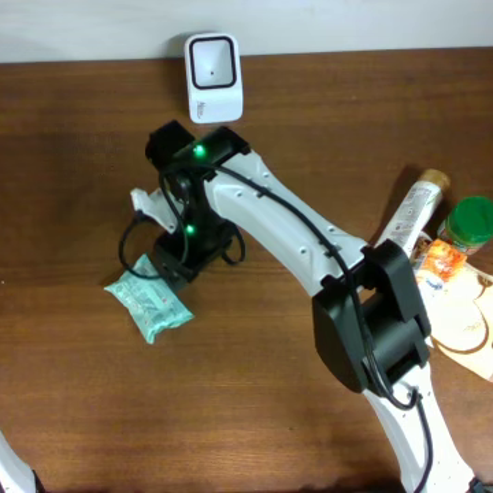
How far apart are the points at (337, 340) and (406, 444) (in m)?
0.168
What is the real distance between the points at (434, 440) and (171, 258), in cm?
35.9
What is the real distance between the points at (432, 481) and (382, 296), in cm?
21.3
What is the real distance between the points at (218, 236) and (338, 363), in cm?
25.3
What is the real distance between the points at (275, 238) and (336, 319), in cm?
10.7
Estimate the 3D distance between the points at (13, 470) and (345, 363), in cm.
37.0
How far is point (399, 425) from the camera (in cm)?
60.5
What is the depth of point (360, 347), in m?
0.537
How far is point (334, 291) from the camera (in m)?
0.523
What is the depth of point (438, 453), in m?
0.632
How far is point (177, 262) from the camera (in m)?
0.773
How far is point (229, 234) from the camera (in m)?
0.819
